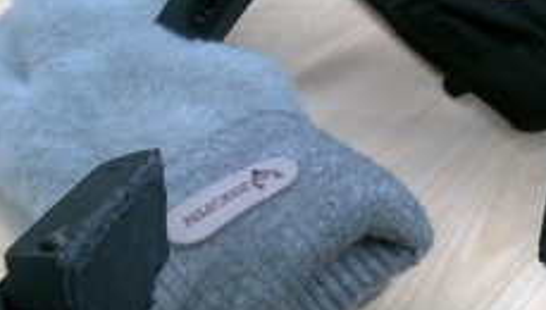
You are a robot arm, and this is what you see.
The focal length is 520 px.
Determine whether point column 177, row 230 is positioned farther from the camera than point column 537, row 25. Reply YES or NO.
=> NO
i need the depth for the pale label at column 234, row 199
=> 13.3 cm
What's the z-distance of point column 258, row 127 from the camera?
=> 14.9 cm
Between point column 261, row 232 and the pale label at column 234, row 199, how far is it?
=> 1.2 cm
Measure the straight-line distance from point column 258, row 127 to point column 215, row 27.
=> 5.2 cm
